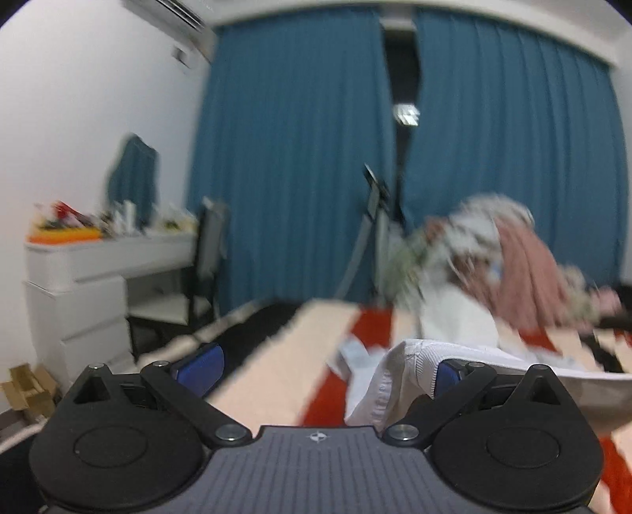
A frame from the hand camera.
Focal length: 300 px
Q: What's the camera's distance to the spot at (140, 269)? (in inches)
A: 50 inches
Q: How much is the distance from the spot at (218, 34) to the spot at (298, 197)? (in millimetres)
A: 1502 millimetres
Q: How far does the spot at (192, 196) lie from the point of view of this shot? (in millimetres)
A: 1851 millimetres
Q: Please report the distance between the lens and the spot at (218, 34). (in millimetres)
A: 1573 millimetres
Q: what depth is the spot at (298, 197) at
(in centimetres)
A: 176 centimetres
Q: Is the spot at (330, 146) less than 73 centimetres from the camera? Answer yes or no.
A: no
